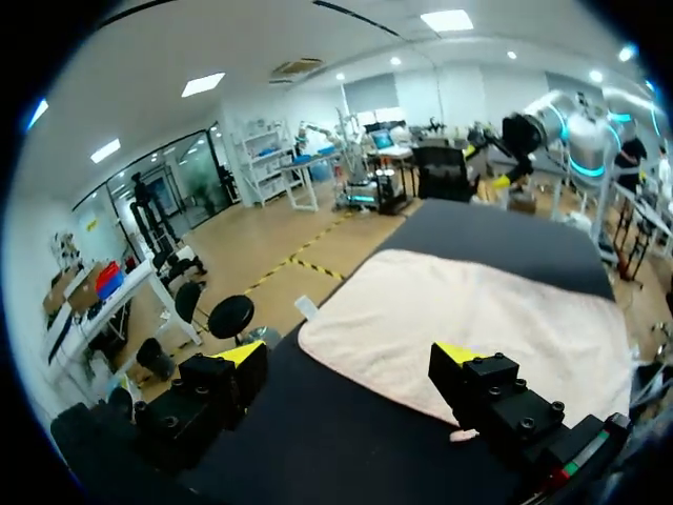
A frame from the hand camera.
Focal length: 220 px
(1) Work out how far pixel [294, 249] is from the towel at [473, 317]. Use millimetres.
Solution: 1951
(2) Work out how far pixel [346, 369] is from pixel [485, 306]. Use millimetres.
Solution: 270
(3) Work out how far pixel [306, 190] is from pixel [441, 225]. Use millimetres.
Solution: 3310
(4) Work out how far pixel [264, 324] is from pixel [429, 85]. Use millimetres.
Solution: 4471
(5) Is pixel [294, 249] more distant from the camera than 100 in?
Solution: No.
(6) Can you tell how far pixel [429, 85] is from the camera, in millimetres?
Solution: 2934
